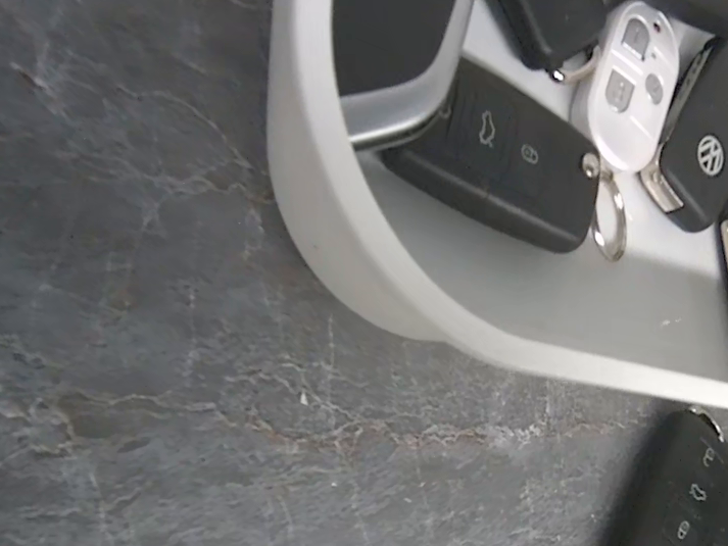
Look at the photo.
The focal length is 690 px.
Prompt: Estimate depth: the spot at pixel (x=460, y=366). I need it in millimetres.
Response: 196

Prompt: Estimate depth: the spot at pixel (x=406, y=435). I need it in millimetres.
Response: 188

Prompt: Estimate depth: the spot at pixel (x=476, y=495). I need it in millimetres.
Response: 193

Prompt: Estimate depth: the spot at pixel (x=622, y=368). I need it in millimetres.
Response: 135

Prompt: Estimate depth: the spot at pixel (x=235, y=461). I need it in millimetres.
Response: 171

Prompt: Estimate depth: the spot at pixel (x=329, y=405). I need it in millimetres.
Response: 181

